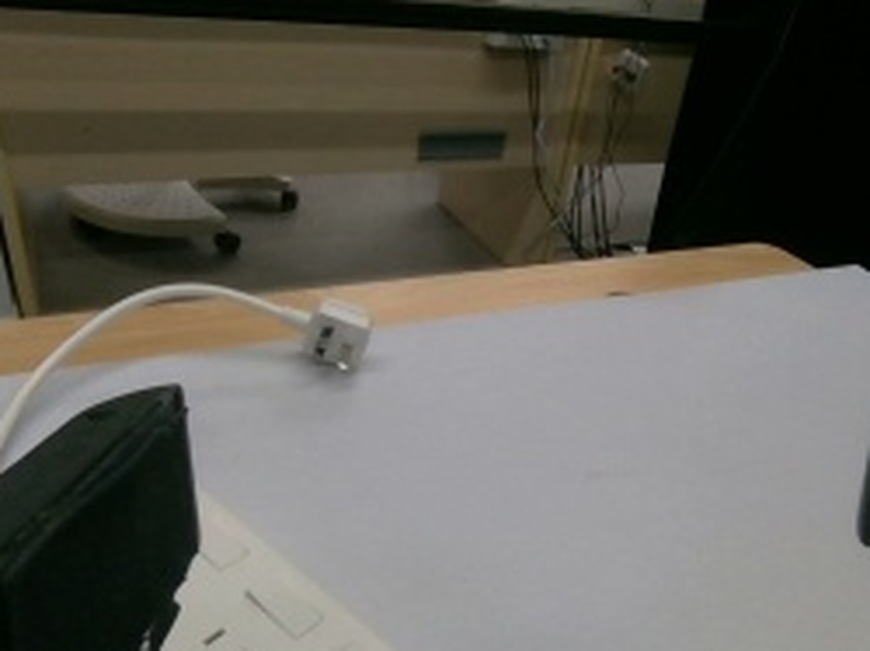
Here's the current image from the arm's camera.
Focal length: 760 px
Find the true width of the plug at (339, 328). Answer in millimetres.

36

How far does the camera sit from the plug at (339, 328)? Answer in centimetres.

44.0

